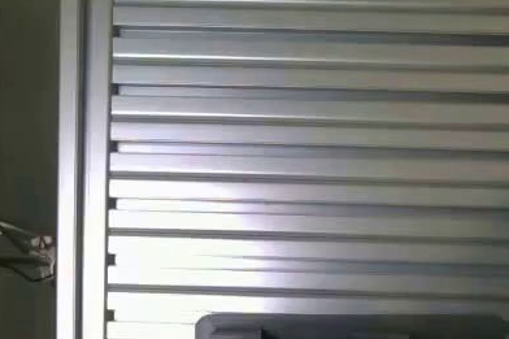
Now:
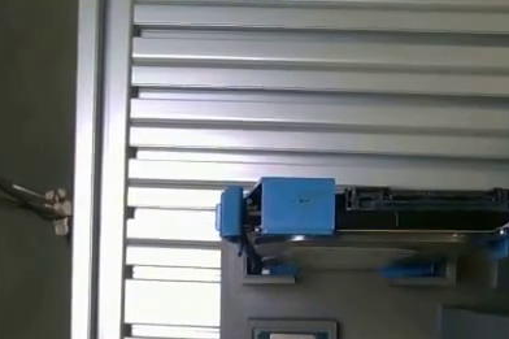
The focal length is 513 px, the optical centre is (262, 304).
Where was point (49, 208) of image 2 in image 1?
[35, 257]
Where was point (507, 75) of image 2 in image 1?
[458, 187]
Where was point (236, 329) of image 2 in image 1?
out of view
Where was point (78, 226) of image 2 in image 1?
[61, 329]
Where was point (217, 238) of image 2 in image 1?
out of view
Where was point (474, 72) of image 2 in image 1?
[428, 183]
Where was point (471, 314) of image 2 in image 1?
out of view
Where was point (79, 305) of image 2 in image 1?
out of view
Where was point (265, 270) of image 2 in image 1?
out of view
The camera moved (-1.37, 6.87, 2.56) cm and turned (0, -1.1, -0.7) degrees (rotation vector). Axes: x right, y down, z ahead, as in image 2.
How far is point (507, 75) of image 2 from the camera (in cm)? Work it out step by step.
Match in image 1: (458, 187)
Lens distortion: small
Without the rotation = (458, 187) rotated by (0, 1.1, 0.7) degrees = (471, 189)
Parallax in y = 189 − 75 = 114 px
Pixels from centre = 189 − 304 = -115 px
Depth = (focal length × move down − pixels from centre × move ahead) / parallax = (513 × 6.87 − (-115) × 2.56) / 114 = (3524.31 − (-294.4)) / 114 = 3818.71 / 114 = 33.5 cm
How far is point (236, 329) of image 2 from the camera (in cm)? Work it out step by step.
Match in image 1: out of view, so can't triangulate
Estimated depth ≈ 33.6 cm
